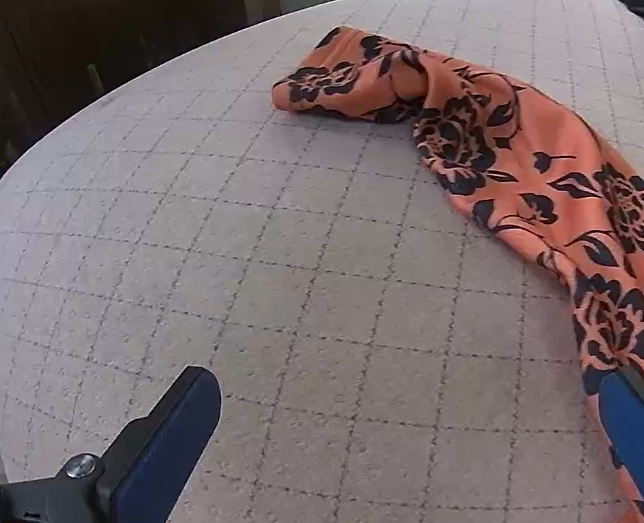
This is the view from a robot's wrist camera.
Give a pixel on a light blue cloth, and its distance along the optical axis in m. I can't tell, because I don't see any light blue cloth.
